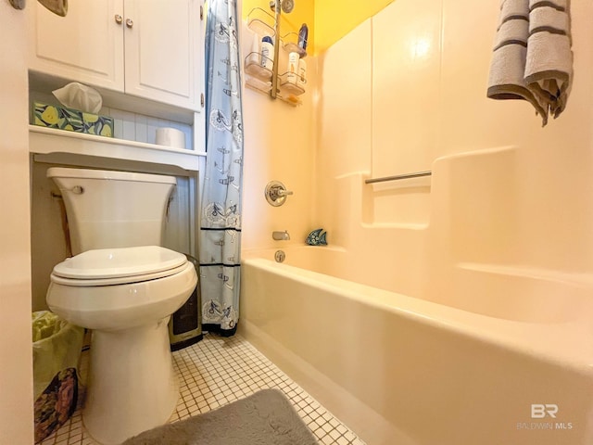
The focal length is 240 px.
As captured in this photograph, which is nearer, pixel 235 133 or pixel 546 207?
pixel 546 207

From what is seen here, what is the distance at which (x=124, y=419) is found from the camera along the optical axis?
0.69m

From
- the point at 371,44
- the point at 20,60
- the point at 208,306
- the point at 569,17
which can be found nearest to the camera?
the point at 20,60

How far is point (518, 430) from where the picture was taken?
404mm

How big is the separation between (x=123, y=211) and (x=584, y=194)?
1683mm

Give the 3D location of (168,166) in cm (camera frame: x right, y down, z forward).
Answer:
(-66, -29, 122)

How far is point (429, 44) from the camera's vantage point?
1188 millimetres

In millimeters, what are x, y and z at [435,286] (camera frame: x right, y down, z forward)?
(634, 293, 1086)

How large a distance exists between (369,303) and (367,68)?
56.4 inches

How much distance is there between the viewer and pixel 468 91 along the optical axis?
3.49 feet

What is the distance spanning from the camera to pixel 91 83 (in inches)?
36.0

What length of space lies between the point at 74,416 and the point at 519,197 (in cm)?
169

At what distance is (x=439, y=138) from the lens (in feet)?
3.81

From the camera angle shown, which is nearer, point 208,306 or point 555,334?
point 555,334

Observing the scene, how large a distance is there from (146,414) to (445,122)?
1613 millimetres

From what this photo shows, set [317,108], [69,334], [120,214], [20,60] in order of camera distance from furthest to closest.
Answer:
1. [317,108]
2. [120,214]
3. [69,334]
4. [20,60]

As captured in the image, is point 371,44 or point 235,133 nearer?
point 235,133

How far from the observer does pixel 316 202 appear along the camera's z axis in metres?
1.80

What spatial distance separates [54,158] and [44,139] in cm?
22

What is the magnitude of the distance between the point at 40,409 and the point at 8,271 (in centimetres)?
59

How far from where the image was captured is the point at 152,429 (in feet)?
2.26

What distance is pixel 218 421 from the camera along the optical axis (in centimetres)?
72

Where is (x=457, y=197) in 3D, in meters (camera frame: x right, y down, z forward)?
(0.70, -0.11, 1.04)
